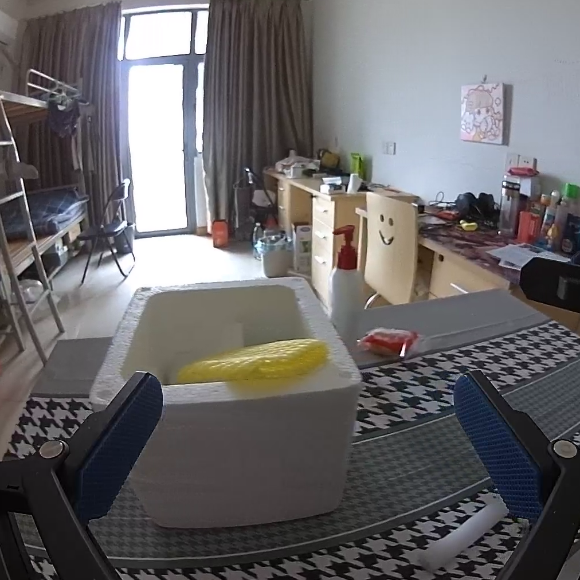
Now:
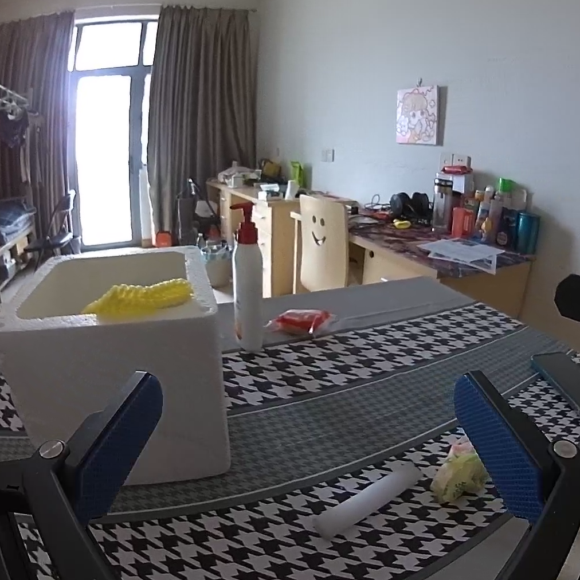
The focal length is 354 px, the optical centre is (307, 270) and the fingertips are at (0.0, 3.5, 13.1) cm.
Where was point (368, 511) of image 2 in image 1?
[466, 544]
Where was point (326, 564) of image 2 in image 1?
out of view
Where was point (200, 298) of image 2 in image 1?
[337, 359]
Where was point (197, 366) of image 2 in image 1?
[333, 428]
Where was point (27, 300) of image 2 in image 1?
[129, 351]
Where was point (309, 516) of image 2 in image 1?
[413, 550]
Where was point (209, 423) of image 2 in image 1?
[331, 473]
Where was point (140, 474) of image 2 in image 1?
[246, 516]
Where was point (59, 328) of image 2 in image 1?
[187, 404]
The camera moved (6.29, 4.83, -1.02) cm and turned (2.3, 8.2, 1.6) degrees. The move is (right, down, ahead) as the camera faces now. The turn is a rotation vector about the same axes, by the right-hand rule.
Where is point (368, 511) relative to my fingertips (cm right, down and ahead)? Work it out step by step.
In image 1: (466, 544)
Lens distortion: too large to triangulate
Estimated depth ≈ 22.7 cm
Right of the camera ≈ 4.8 cm
Down from the camera ≈ 18.8 cm
Offset = (right, down, depth) - fingertips = (4.8, 18.8, 22.7) - (0.0, 3.5, 13.1) = (4.8, 15.3, 9.6) cm
Would the fingertips close on that exact spot? no
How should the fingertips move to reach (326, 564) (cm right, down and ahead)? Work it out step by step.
In image 1: out of view, so can't triangulate
Estimated depth ≈ 18.6 cm
Right of the camera ≈ 1.3 cm
Down from the camera ≈ 20.8 cm
Offset = (right, down, depth) - fingertips = (1.3, 20.8, 18.6) - (0.0, 3.5, 13.1) = (1.3, 17.3, 5.5) cm
Would the fingertips close on that exact spot? no
